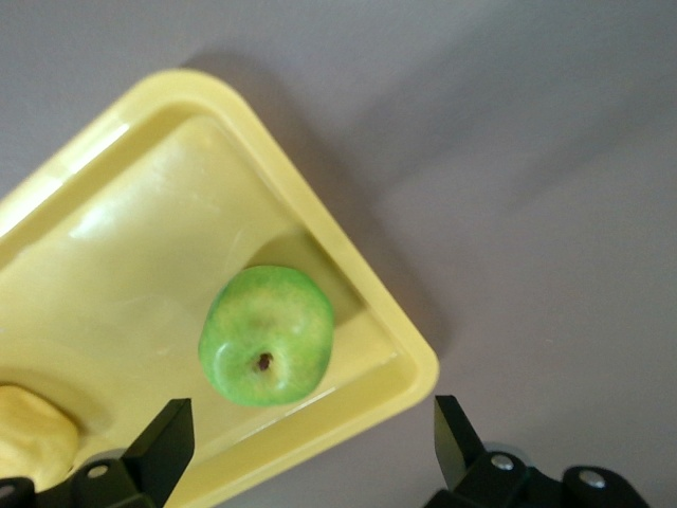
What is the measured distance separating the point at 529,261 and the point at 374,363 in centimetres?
13.4

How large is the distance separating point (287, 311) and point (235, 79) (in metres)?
0.127

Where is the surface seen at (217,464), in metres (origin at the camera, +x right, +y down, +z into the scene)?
(-0.106, 0.178, 0.348)

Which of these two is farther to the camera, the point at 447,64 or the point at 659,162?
the point at 659,162

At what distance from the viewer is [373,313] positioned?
0.944 ft

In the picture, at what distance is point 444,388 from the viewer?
33.7 centimetres

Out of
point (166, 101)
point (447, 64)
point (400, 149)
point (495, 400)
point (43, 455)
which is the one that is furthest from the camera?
point (495, 400)

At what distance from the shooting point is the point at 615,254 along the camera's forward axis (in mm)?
286

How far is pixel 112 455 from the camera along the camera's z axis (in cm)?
34.6

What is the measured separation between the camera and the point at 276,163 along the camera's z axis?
211mm

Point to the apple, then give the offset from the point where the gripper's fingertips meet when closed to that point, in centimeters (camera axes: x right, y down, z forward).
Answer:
[267, 336], offset (-2.8, -1.8, 5.1)

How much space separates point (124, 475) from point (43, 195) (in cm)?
17.1

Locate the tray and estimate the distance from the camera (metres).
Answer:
(127, 243), 0.255 metres

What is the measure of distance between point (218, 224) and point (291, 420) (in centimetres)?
17.5

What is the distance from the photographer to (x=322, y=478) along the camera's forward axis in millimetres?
383

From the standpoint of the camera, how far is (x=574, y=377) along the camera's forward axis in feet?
1.115

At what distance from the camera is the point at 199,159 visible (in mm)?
233

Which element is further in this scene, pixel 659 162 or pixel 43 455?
pixel 43 455

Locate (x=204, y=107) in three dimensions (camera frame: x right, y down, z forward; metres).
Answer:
(-0.066, -0.072, 0.198)
